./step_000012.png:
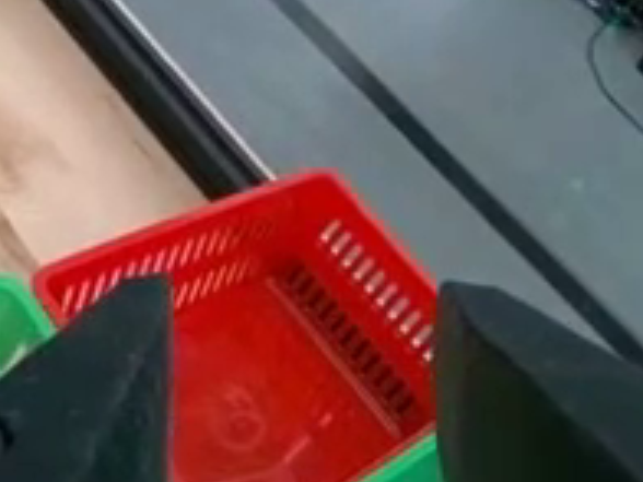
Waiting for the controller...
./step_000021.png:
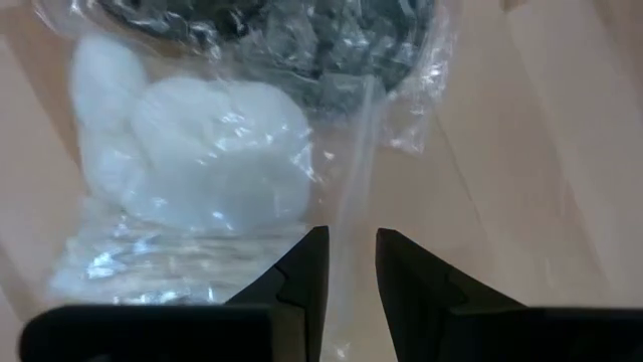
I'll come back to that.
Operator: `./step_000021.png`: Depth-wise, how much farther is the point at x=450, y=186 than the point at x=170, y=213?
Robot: 0.033 meters
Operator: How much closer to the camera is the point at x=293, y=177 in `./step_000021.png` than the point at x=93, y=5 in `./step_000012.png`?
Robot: 0.403 meters
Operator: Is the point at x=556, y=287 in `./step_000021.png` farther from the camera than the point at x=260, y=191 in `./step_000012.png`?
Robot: no
